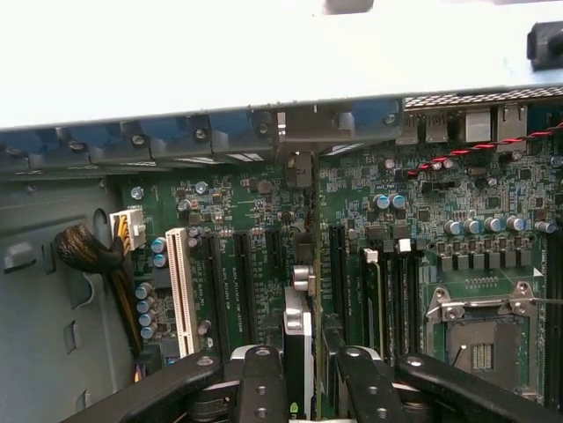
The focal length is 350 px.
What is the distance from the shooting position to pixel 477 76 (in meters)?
0.071

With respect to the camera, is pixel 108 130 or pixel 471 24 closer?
pixel 471 24

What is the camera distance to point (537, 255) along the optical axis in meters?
0.227

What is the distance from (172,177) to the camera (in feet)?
0.723

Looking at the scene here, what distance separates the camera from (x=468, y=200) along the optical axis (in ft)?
0.731

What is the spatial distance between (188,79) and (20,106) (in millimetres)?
35

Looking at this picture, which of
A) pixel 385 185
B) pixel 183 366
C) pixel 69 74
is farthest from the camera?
pixel 385 185

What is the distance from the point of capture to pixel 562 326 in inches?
9.11

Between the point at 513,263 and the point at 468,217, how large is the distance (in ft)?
0.133

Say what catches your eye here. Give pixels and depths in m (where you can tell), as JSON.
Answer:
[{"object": "motherboard", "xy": [405, 229], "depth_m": 0.219}, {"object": "gpu", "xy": [297, 331]}]

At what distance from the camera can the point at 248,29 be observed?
0.068 metres

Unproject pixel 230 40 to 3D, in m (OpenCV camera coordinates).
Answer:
(-0.010, -0.035, 0.068)

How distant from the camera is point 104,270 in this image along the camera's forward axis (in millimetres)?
167

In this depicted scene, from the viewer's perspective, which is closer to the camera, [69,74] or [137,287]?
[69,74]

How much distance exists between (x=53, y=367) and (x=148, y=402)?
0.366 feet

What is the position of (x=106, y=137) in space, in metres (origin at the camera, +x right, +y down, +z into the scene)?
(-0.051, -0.023, 0.101)

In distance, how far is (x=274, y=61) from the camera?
6.9 cm

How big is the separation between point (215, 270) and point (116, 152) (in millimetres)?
124
